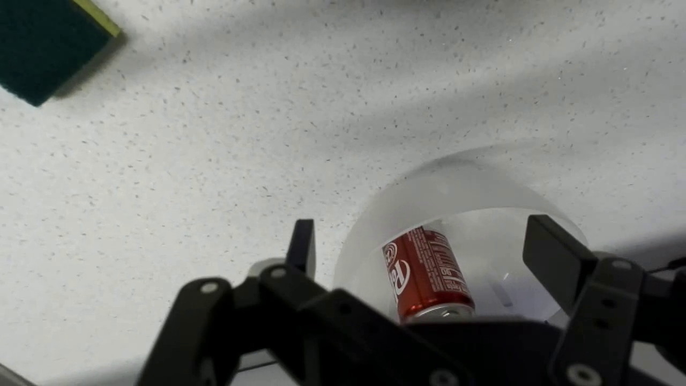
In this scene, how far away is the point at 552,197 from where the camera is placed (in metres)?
0.373

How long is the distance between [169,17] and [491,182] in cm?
23.3

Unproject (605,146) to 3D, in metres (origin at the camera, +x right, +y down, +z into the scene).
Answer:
(0.226, -0.037, 0.342)

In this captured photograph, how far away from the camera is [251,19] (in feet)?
0.770

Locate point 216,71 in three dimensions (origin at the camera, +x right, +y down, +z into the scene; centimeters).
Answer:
(-8.4, -7.6, 25.2)

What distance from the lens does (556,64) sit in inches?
11.13

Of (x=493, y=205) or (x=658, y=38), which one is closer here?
(x=493, y=205)

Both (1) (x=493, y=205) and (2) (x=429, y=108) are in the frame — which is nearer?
(1) (x=493, y=205)

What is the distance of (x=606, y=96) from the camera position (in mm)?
307

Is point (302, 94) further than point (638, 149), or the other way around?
point (638, 149)

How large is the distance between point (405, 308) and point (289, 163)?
0.141 metres

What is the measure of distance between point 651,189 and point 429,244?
9.83 inches

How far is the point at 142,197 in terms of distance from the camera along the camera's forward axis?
1.008 ft

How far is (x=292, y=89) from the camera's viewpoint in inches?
10.54

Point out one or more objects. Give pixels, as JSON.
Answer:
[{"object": "clear bowl", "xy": [456, 186]}]

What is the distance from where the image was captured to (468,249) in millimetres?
399

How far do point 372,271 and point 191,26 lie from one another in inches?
10.22

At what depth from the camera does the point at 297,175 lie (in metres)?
0.315
